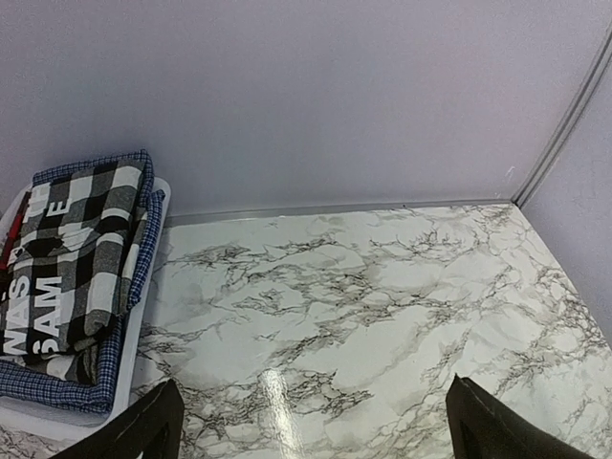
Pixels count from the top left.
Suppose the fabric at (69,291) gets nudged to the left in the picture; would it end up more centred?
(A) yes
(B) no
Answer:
B
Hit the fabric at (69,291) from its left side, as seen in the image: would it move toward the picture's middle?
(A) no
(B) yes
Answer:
B
